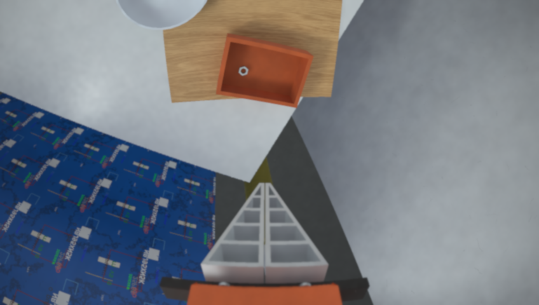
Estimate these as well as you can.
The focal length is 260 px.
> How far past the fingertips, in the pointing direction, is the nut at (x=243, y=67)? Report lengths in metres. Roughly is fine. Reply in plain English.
The fingertips would draw level with the nut at (x=243, y=67) after a forward move of 0.24 metres.
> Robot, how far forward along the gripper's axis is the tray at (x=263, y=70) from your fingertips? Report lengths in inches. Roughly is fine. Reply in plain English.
Along where the gripper points, the separation between its tips and the tray at (x=263, y=70) is 10 inches.
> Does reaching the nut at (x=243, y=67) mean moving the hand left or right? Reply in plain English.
Horizontally, the nut at (x=243, y=67) is offset from the gripper to the left.
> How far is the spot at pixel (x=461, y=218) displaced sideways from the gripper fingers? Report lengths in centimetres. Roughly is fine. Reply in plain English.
The lateral shift required before the jaws line up with the spot at pixel (x=461, y=218) is 31 centimetres right.
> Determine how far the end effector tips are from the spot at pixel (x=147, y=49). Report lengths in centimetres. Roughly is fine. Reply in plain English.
The straight-line distance between the gripper tips and the spot at pixel (x=147, y=49) is 30 centimetres.
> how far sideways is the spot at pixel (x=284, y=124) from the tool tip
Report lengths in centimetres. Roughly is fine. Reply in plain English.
The TCP must translate sideways to align with the spot at pixel (x=284, y=124), by 3 centimetres right.
